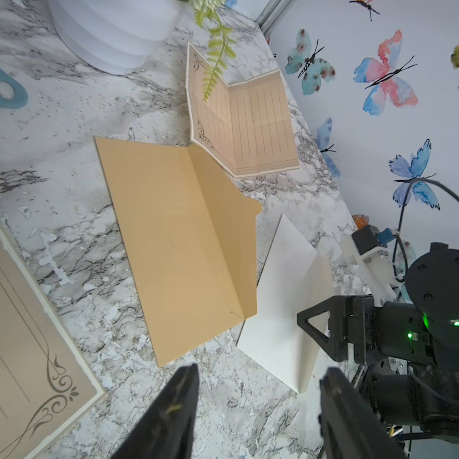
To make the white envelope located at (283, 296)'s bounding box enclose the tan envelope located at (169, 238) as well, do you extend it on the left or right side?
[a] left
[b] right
[a] left
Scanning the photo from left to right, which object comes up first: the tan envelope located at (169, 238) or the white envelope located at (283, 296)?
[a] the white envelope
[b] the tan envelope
[b] the tan envelope
